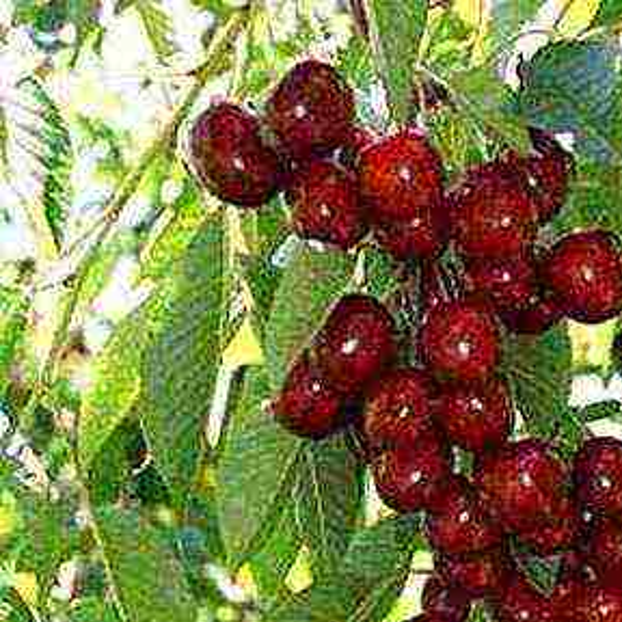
Prompt: Checking: how far is the red cherry located at 355,344 from the ripe cherry located at 234,156?
Response: 5.7cm

Prompt: the depth at the ripe cherry located at 234,156?
Response: 89.7cm

Prompt: How far does the surface at 584,113 sit from the surface at 178,337?
Response: 13.2cm

Prompt: For the log: distance between the surface at 191,327 and the surface at 562,7?
Response: 13.1cm

Prompt: What distance is the red cherry located at 355,344 from the camera at?
Response: 87.9cm

